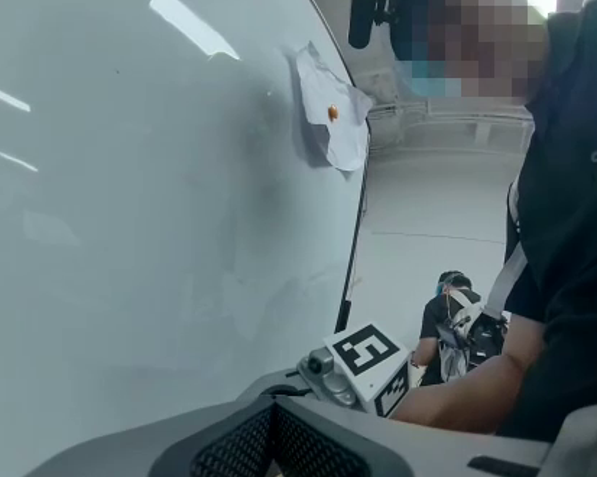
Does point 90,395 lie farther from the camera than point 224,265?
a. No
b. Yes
a
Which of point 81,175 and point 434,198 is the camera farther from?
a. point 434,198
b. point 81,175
a
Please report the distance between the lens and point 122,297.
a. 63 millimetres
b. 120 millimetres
b
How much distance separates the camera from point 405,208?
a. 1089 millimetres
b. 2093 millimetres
b
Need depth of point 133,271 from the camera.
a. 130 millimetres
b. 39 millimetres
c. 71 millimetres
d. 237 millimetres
a
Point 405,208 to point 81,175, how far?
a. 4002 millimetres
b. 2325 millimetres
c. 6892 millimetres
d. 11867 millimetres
b
